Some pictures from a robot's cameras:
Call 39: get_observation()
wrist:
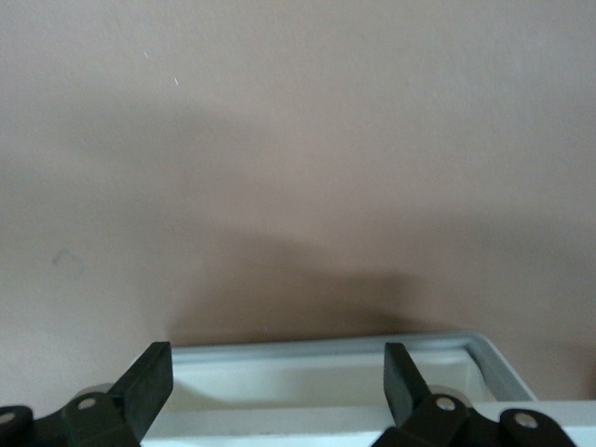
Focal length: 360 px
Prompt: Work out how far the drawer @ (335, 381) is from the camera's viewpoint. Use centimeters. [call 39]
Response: Around 28.6 cm.

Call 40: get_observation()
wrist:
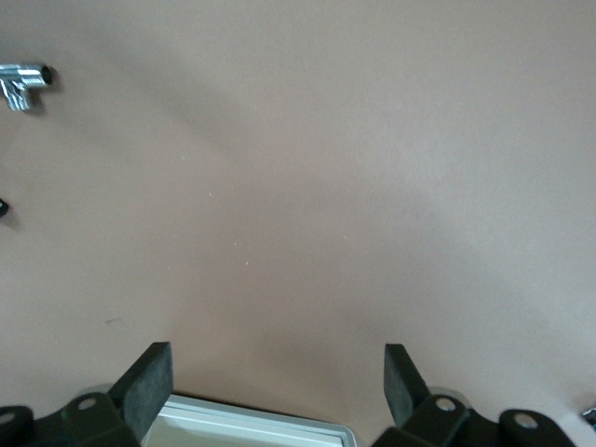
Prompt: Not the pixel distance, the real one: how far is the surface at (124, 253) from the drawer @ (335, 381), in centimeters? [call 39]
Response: Around 19.7 cm.

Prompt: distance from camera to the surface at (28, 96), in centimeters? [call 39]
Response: Around 25.3 cm.

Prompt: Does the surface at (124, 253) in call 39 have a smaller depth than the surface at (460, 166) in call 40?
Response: Yes.

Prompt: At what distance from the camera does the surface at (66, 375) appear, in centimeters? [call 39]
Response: Around 33.3 cm.

